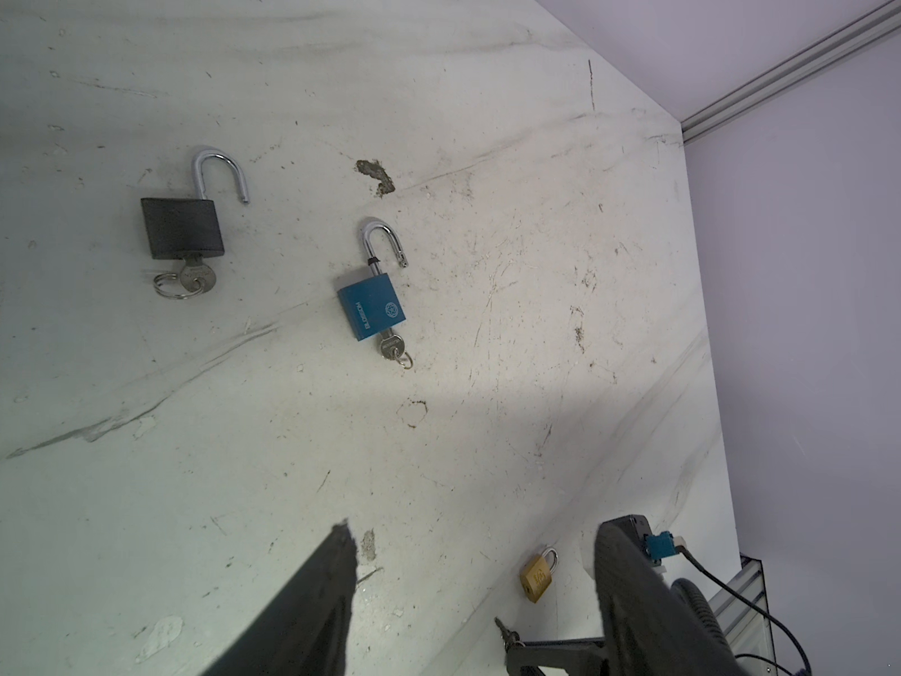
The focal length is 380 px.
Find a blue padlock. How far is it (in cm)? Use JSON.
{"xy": [368, 299], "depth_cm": 25.8}
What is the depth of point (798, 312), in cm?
59.7
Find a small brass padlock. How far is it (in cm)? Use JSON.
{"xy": [537, 571], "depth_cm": 32.0}
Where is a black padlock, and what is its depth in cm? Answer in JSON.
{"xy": [181, 221], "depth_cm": 20.2}
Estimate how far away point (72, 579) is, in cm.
16.9
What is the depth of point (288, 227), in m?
0.25
